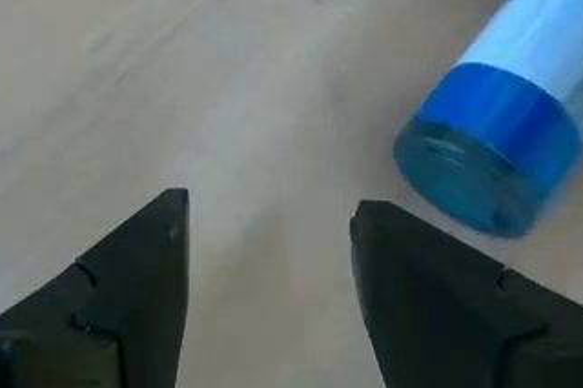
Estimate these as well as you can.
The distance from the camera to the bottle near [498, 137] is 12.1 cm.
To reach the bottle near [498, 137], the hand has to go right.
